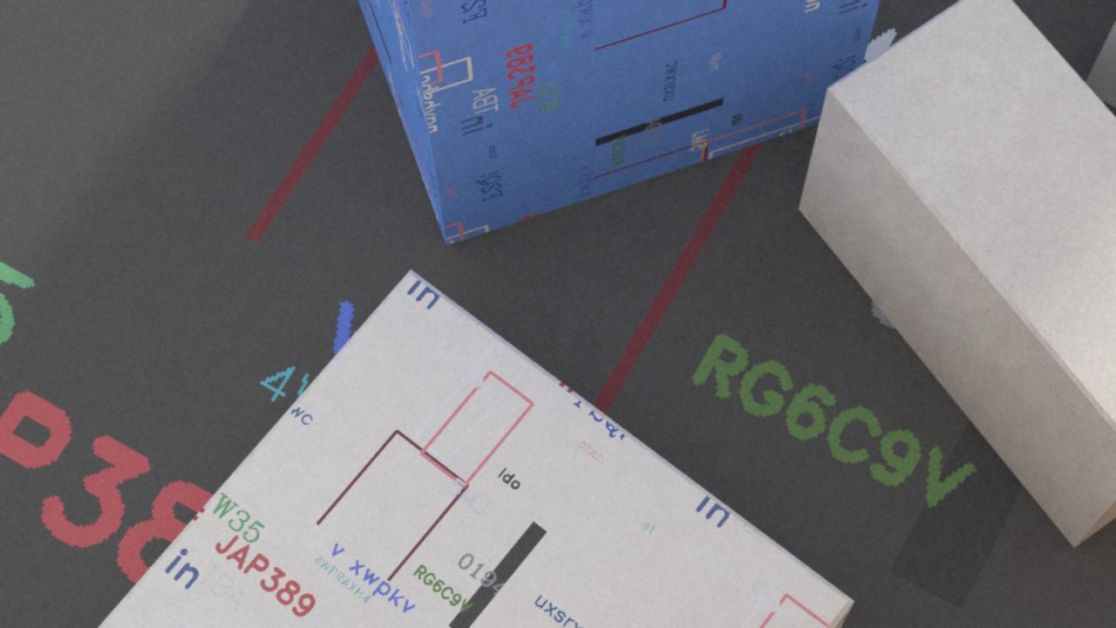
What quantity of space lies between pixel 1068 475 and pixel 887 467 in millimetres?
32

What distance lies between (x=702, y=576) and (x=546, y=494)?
0.026m

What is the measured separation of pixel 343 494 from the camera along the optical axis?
319mm

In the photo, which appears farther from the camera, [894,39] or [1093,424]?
[894,39]

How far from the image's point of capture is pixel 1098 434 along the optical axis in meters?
0.306

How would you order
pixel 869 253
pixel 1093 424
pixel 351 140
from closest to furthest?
1. pixel 1093 424
2. pixel 869 253
3. pixel 351 140

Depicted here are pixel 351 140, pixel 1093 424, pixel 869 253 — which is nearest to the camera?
pixel 1093 424

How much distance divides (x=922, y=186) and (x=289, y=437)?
0.100 meters

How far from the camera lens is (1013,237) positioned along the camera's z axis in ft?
1.018

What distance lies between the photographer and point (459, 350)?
1.073 feet

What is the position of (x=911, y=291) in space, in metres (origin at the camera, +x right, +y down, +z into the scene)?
(0.055, -0.003, 0.339)

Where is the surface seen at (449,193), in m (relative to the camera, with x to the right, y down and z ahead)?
(-0.017, -0.019, 0.342)

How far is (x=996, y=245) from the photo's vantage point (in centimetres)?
31.0

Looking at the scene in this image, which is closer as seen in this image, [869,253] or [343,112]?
[869,253]

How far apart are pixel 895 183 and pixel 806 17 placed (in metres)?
0.030

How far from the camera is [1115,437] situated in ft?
0.990

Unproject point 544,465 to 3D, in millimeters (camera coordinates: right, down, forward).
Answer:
(-2, 22, 320)

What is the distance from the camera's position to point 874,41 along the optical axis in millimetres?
374

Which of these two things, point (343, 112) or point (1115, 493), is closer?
point (1115, 493)

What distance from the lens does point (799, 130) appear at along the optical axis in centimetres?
36.8

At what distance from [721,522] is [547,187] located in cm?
6.8

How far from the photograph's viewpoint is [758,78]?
1.121ft

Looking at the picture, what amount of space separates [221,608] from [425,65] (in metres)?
0.084
